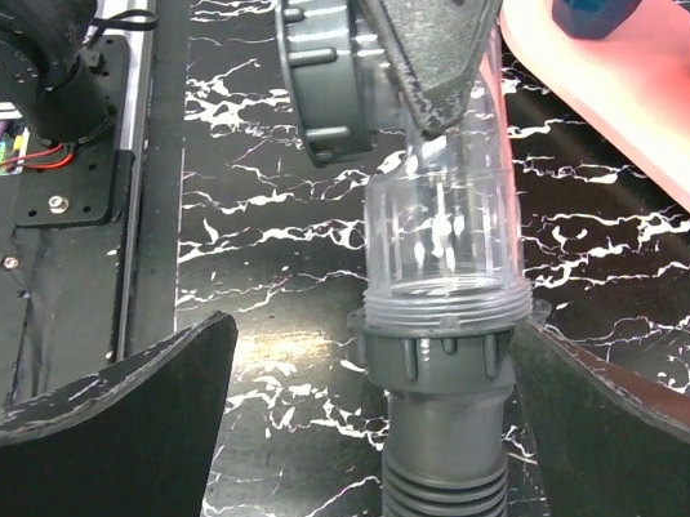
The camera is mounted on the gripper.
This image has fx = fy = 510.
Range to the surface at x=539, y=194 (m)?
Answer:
0.423 m
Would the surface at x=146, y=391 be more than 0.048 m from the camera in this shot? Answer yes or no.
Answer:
yes
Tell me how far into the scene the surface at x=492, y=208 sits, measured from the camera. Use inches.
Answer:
6.1 in
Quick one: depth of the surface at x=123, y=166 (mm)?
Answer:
427 mm
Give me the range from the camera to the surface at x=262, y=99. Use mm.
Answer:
463 mm
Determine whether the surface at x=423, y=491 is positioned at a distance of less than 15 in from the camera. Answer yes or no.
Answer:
yes
